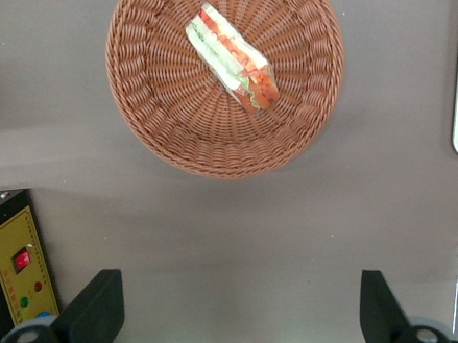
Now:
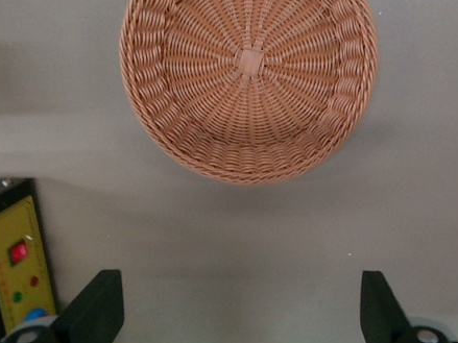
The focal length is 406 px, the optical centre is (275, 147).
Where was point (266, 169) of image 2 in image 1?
[250, 163]
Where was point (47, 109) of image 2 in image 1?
[38, 123]
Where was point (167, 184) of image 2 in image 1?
[158, 184]
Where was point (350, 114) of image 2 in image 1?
[323, 107]
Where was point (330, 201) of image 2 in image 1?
[311, 188]
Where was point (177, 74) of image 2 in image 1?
[161, 81]
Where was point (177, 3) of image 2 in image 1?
[156, 15]
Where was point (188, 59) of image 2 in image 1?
[170, 67]
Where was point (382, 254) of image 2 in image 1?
[362, 233]
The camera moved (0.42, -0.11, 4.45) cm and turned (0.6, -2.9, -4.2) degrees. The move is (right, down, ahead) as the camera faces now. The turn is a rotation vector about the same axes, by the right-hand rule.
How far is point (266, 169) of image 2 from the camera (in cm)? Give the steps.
In image 1: (250, 163)
Lens distortion: small
With the camera's turn undone = (250, 163) rotated by (-0.6, 2.9, 4.2) degrees = (269, 166)
Shift in x = 269 - 266 = 3 px, too small to triangulate
Depth by eye ~ 49.6 cm
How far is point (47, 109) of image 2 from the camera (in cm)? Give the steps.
In image 1: (38, 123)
Lens distortion: small
With the camera's turn undone = (38, 123) rotated by (-0.6, 2.9, 4.2) degrees = (67, 112)
Shift in x = 67 - 47 = 20 px
Pixels from centre = 67 - 275 = -208 px
Depth = (focal length * move right - pixels from centre * move ahead) / shift = (406 * 0.42 - (-208) * 4.45) / 20 = (170.52 - (-925.6)) / 20 = 1096.12 / 20 = 54.8 cm
